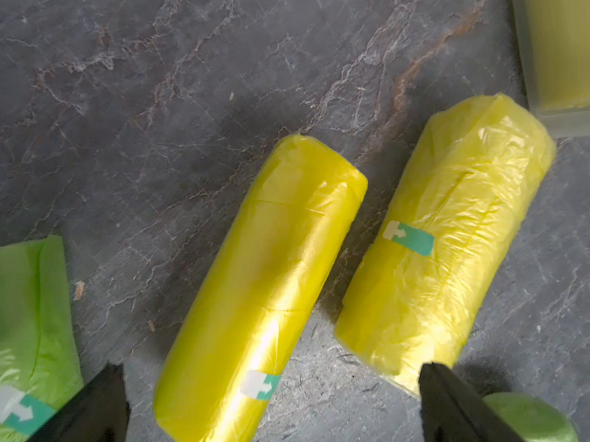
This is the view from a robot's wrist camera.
How far must I push the gripper forward so the fingertips line up with the yellow roll @ (255, 300)? In centimetres, please. Use a full sentence.
=> Looking down the gripper's axis, the fingertips are behind the yellow roll @ (255, 300) by 4.6 centimetres.
Are the gripper and the teal sticker @ (404, 234) aligned to within 4 centimetres? (Y/N)
=> N
Estimate depth: the teal sticker @ (404, 234). In centimetres, please. Use a full sentence.
=> The distance from the camera to the teal sticker @ (404, 234) is 16.6 centimetres.
How far should the hand move laterally to line up with the yellow roll @ (255, 300)? In centimetres, please. Use a full sentence.
=> In the left-right direction, the yellow roll @ (255, 300) is displaced from the claw by 0.5 centimetres to the left.
